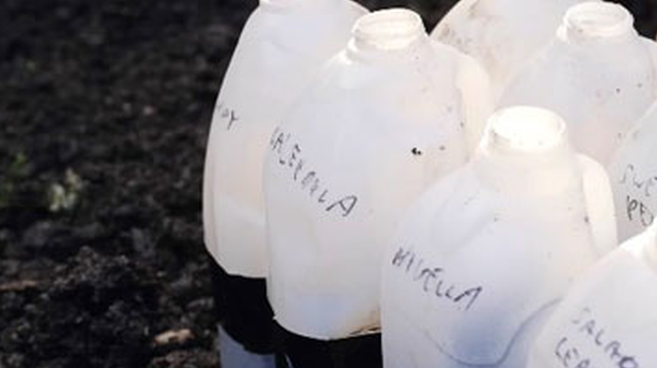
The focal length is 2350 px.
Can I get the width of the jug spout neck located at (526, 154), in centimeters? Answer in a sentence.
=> The true width of the jug spout neck located at (526, 154) is 3.9 centimeters.
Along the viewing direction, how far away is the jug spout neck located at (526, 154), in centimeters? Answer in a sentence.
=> The distance from the camera to the jug spout neck located at (526, 154) is 104.2 centimeters.
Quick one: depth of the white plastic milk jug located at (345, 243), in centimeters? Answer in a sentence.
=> The depth of the white plastic milk jug located at (345, 243) is 113.5 centimeters.
